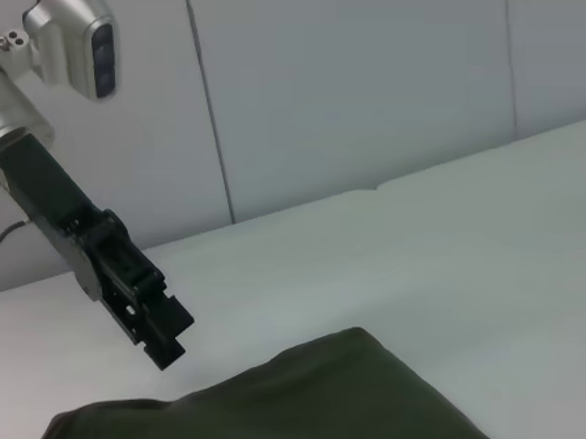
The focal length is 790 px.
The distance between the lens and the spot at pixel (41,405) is 55.4 cm.
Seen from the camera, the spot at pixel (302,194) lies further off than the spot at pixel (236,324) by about 29.6 cm.
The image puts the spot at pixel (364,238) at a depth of 75.2 cm.
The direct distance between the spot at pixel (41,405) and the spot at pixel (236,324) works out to 14.7 cm.
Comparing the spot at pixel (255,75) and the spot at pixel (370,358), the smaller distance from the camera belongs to the spot at pixel (370,358).
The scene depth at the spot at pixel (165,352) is 46.1 cm.
